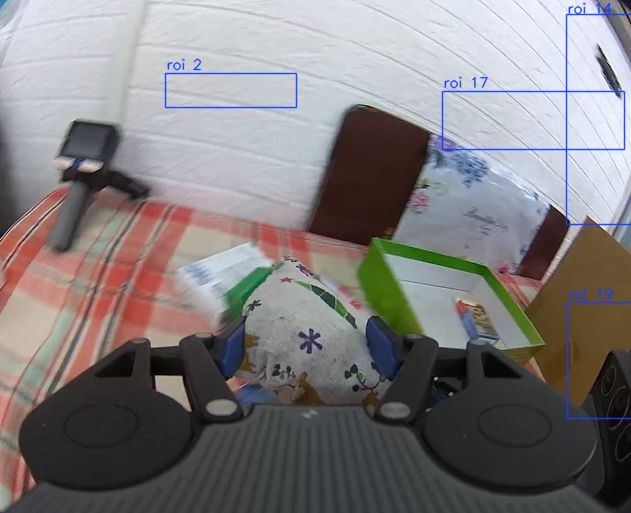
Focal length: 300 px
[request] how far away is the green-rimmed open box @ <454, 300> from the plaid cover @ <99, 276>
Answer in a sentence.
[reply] Between the plaid cover @ <99, 276> and the green-rimmed open box @ <454, 300>, the distance is 21.8 in.
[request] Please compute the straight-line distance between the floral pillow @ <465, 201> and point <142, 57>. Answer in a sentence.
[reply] A straight line from the floral pillow @ <465, 201> to point <142, 57> would be 26.1 in long.
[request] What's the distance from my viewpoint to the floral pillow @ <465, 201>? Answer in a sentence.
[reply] From the lens, the floral pillow @ <465, 201> is about 21.7 in away.
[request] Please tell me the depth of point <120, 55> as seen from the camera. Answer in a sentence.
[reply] Measured from the camera, point <120, 55> is 12.3 in away.
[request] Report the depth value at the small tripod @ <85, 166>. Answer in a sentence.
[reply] From where the picture was taken, the small tripod @ <85, 166> is about 11.4 in away.
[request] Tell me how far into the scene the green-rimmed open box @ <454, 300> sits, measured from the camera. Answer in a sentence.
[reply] The distance between the lens and the green-rimmed open box @ <454, 300> is 19.1 in.
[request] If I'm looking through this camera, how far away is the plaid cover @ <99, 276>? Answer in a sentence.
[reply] From the viewpoint of this photo, the plaid cover @ <99, 276> is 11.0 in away.
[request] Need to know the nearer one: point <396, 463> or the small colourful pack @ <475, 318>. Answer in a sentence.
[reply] Of the two, point <396, 463> and the small colourful pack @ <475, 318>, the one nearest the camera is point <396, 463>.
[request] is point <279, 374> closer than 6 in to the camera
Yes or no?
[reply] yes
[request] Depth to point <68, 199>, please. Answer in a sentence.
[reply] From the lens, point <68, 199> is about 11.4 in away.
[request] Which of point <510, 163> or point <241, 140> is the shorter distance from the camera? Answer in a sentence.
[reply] Looking at point <510, 163> and point <241, 140>, the camera sits closer to point <241, 140>.
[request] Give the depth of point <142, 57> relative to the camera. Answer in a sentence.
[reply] The depth of point <142, 57> is 13.0 in.
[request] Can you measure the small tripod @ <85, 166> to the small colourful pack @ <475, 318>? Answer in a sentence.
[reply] The straight-line distance between the small tripod @ <85, 166> and the small colourful pack @ <475, 318> is 24.6 in.
